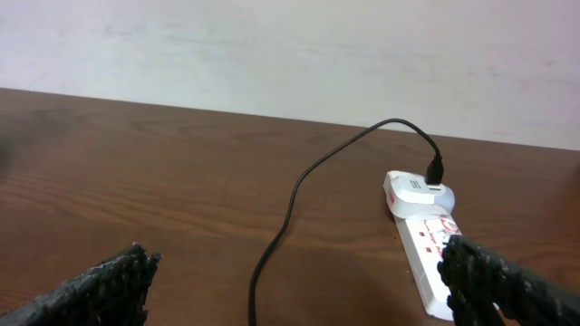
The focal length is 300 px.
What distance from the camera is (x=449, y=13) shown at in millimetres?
499

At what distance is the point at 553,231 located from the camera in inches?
14.75

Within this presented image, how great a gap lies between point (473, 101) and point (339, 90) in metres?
0.26

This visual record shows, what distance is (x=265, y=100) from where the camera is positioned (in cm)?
61.1

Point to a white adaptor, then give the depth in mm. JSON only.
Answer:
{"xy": [412, 190], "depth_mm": 329}

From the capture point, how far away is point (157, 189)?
0.39 metres

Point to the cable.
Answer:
(292,195)

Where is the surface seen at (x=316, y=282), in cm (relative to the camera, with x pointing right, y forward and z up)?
(2.9, 28.5, -11.7)

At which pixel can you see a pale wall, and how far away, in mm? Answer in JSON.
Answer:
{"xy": [290, 54], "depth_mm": 560}

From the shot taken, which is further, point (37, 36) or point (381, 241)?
point (37, 36)

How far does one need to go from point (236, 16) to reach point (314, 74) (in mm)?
180

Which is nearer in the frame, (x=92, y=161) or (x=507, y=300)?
(x=507, y=300)

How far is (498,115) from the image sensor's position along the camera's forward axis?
1.897ft

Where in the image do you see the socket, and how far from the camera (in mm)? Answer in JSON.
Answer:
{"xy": [421, 249], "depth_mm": 295}

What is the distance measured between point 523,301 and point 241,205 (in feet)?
1.09

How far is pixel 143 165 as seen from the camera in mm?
436

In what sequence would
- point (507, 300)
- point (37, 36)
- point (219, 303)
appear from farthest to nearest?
point (37, 36) > point (219, 303) > point (507, 300)

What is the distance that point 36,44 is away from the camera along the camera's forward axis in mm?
596

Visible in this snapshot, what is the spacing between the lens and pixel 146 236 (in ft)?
1.04

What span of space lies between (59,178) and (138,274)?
1.303ft

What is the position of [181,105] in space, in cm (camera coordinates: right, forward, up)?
(-22.8, 63.3, 12.1)
